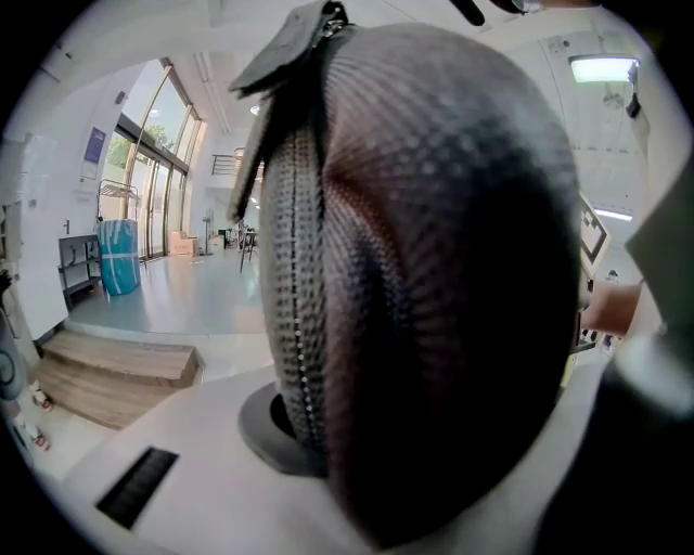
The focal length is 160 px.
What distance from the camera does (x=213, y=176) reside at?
3897 millimetres

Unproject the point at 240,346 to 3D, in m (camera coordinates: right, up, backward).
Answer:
(-0.847, -0.555, -1.081)

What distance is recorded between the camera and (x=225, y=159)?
397.0cm

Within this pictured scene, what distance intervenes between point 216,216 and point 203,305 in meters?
4.24

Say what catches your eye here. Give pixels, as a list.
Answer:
- zippered fabric [434, 271]

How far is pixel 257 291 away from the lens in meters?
2.00

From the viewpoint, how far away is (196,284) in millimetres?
1836

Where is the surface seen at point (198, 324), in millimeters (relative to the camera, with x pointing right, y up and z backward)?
(-1271, -419, -1068)

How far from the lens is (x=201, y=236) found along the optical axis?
12.329 feet

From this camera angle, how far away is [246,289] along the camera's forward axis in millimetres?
1976

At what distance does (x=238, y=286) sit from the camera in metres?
2.03

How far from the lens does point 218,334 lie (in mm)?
1026
